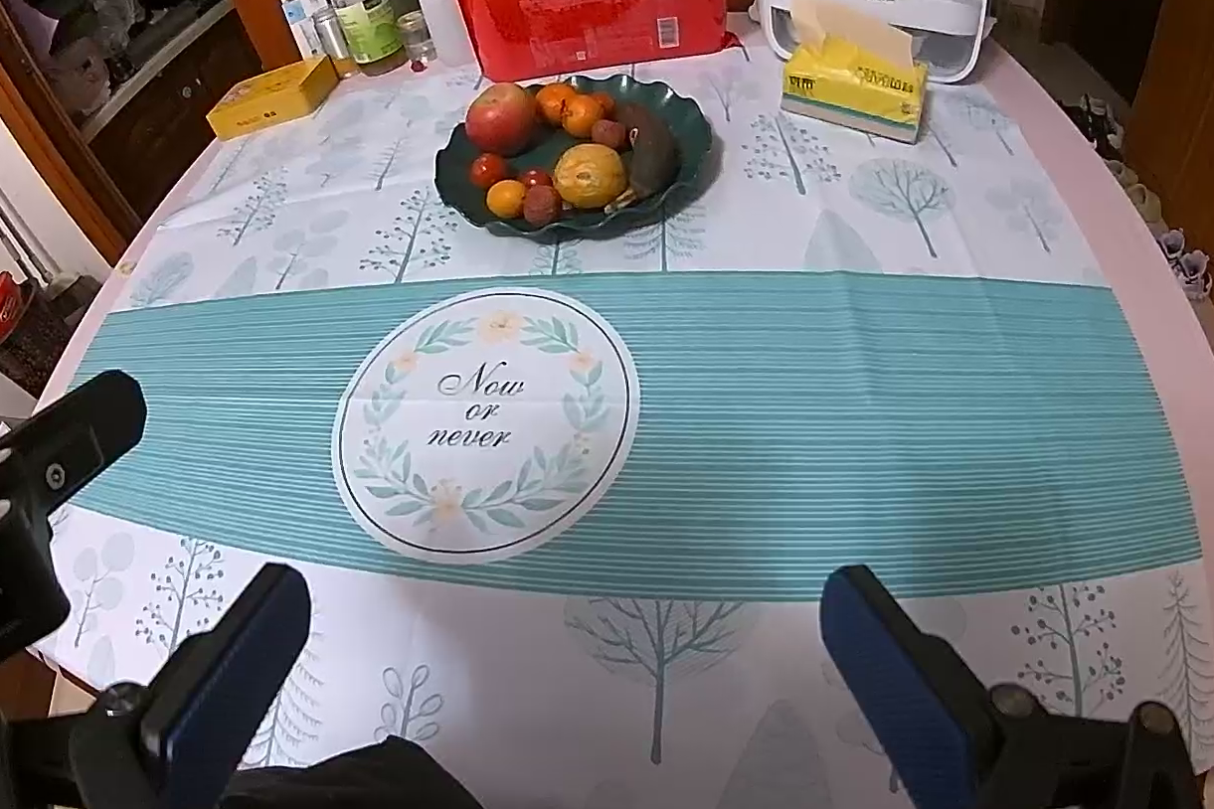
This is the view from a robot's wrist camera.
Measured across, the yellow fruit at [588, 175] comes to 5 cm.
